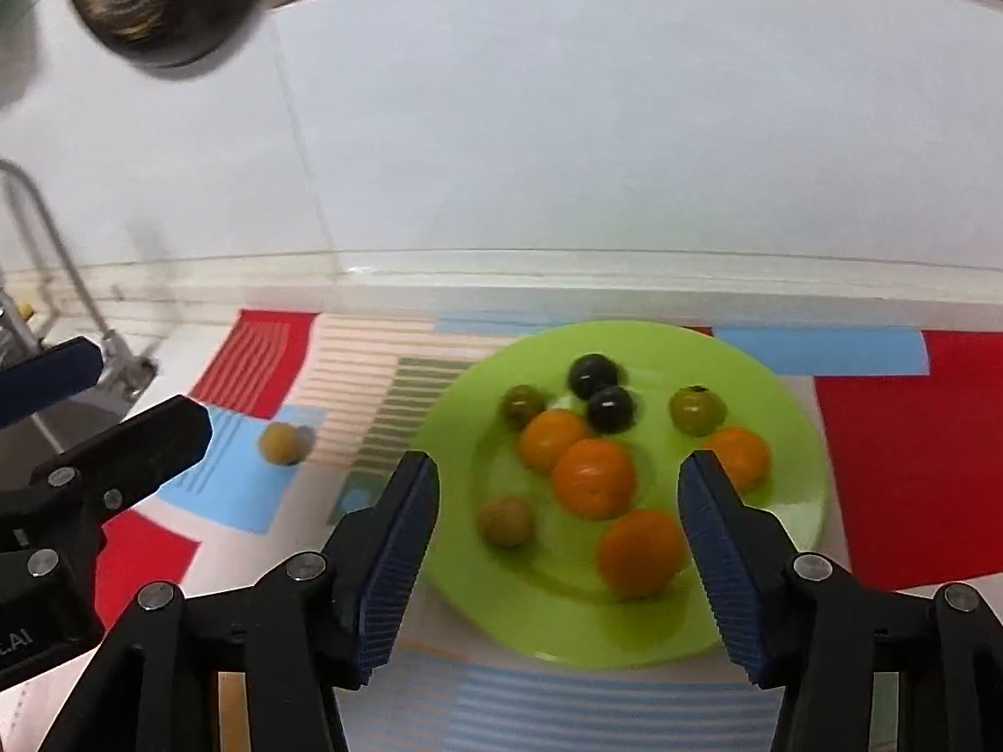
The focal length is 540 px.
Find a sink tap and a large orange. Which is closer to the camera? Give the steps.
Sink tap: pixel (128, 372), depth ≈ 37.2 cm
Large orange: pixel (548, 436), depth ≈ 27.0 cm
Depths: 27.0 < 37.2
Closer: large orange
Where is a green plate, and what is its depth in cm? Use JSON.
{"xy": [539, 598], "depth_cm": 21.8}
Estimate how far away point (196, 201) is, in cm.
36.6
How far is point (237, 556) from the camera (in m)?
0.24
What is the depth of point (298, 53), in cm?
28.3
